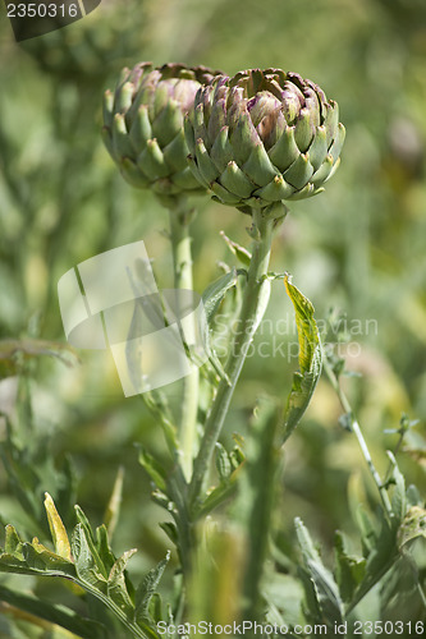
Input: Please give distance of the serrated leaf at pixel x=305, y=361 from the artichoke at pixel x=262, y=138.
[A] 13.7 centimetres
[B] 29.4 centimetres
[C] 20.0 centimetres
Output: A
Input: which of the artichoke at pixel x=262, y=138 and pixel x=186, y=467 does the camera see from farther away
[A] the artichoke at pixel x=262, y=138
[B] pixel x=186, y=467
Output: B
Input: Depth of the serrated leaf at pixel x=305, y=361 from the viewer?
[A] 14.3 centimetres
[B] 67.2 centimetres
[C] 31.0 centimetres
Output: B
